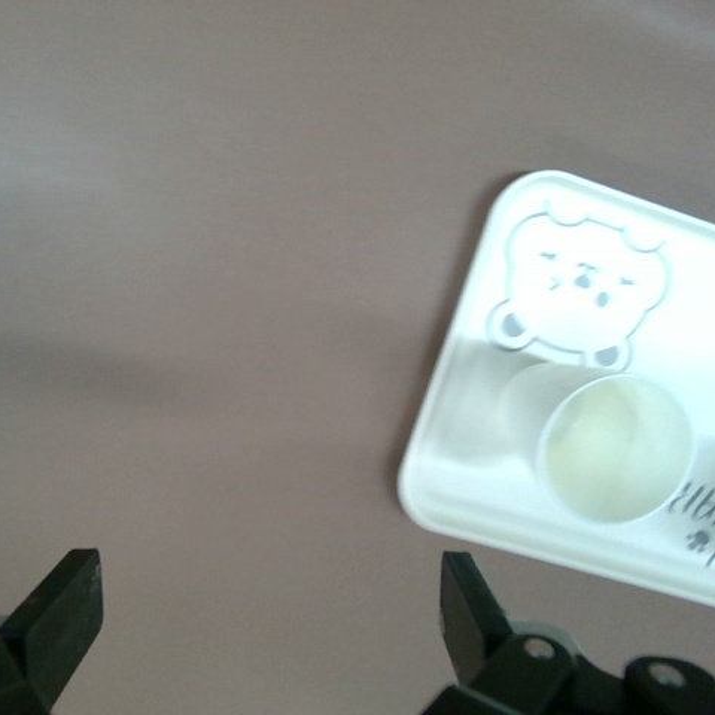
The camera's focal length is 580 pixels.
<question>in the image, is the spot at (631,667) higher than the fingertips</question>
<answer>No</answer>
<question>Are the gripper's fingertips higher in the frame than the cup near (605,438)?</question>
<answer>No</answer>
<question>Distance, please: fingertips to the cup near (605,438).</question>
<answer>About 26.7 cm</answer>
